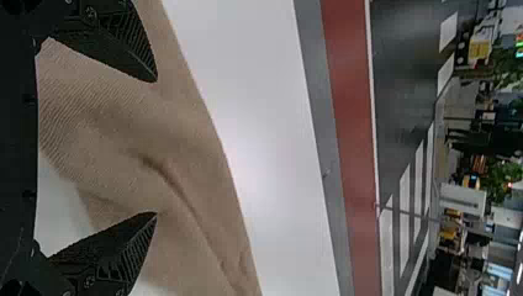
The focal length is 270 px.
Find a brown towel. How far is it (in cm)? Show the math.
Position in the image: (130, 142)
Edge pixels: (82, 195), (217, 139)
Size in the image = sqrt((217 - 82)^2 + (195 - 139)^2) = 146 px
Actual size: about 14.9 cm
Distance from the camera = focal length * actual size / size in the image = 270 * 14.9 / 146 = 27.6 cm
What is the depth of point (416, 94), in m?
4.400
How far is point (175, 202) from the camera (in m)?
0.293
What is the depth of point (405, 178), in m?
4.424
